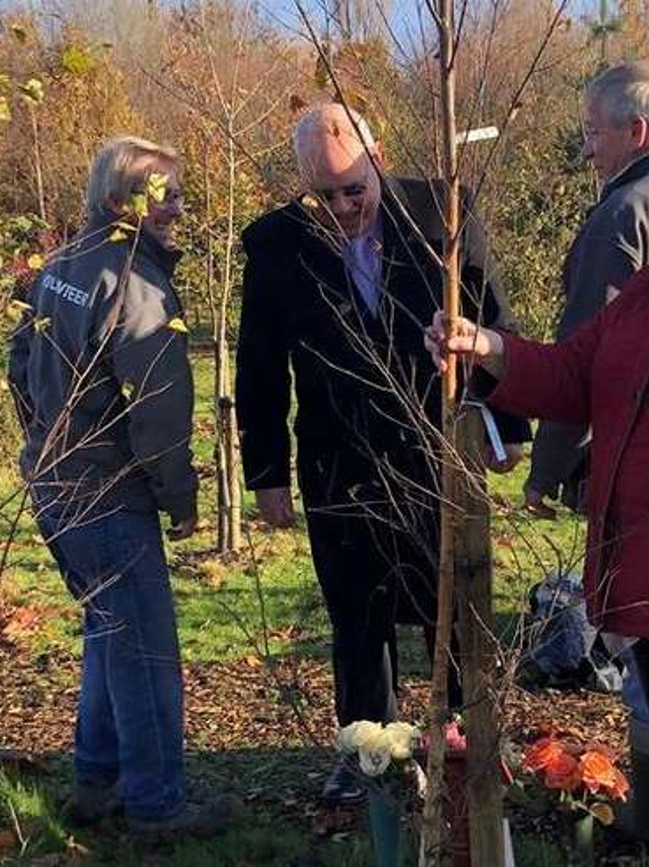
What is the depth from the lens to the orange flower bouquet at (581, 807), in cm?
299.0
